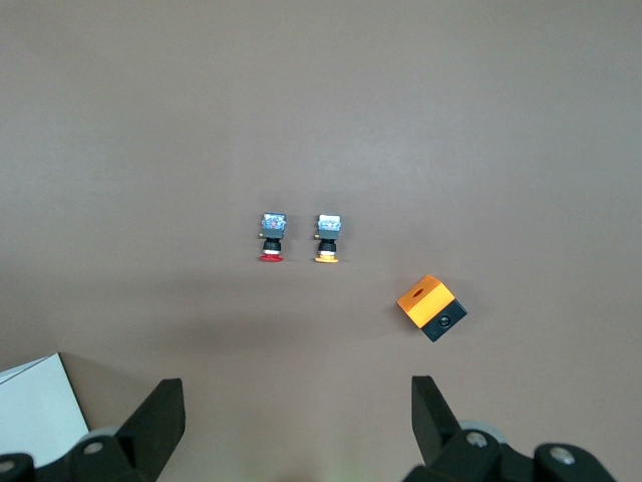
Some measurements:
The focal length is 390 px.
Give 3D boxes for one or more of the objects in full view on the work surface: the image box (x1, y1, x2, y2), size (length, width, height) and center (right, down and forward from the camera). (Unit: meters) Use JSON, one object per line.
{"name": "yellow and black block", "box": [397, 275, 467, 341], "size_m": [0.074, 0.071, 0.077], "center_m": [0.173, 0.102, 0.624]}

